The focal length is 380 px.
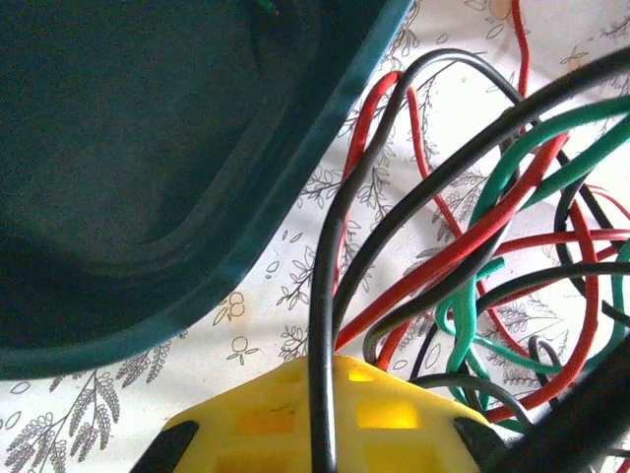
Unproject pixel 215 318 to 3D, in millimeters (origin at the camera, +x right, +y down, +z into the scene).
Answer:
(-37, 30, 139)

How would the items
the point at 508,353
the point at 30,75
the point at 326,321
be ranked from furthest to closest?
the point at 508,353 > the point at 30,75 > the point at 326,321

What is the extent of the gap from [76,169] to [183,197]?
35 millimetres

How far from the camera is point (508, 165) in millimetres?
78

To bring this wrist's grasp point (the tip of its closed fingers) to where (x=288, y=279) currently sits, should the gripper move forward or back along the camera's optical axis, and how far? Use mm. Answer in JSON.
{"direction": "forward", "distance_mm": 52}

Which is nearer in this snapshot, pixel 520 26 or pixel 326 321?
pixel 326 321

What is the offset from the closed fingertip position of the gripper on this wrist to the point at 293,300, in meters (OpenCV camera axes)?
(-0.011, -0.011, 0.052)

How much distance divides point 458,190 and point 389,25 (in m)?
0.094

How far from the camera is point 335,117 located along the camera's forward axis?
0.082 metres

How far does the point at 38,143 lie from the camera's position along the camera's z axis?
0.125 m

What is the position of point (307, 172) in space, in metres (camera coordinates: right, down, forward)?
(-0.002, -0.013, 0.081)

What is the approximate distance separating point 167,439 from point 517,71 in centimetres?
19.3

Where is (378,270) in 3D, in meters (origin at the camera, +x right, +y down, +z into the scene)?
(0.024, 0.013, 0.154)

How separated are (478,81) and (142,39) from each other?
5.40 inches

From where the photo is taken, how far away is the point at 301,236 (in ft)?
0.483

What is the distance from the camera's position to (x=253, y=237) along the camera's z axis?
77mm

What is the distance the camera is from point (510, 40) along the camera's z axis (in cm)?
17.3

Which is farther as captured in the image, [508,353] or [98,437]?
[508,353]

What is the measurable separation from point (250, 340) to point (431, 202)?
92 mm

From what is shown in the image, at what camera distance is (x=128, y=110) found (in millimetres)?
131

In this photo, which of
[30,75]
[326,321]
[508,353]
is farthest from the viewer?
[508,353]

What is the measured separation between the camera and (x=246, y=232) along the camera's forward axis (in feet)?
0.252

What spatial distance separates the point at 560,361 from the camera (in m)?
0.171

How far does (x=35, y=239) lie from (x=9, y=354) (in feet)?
0.226

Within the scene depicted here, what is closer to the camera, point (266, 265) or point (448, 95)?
point (266, 265)

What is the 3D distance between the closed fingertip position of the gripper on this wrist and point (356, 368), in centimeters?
1.4

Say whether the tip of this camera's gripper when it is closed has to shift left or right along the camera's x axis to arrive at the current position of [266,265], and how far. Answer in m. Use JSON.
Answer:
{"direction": "left", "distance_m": 0.021}
